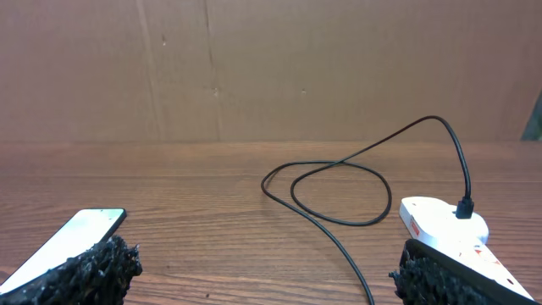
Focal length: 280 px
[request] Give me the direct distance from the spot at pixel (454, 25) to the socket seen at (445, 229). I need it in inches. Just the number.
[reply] 16.6
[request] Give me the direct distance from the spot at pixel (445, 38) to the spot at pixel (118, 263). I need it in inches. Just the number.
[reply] 24.9
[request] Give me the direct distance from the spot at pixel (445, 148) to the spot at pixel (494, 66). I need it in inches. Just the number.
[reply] 7.1
